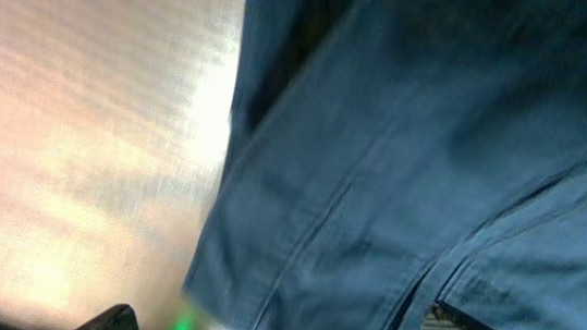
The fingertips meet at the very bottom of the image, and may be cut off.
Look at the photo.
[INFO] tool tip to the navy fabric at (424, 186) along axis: 6.4 cm
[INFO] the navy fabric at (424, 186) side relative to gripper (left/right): Right
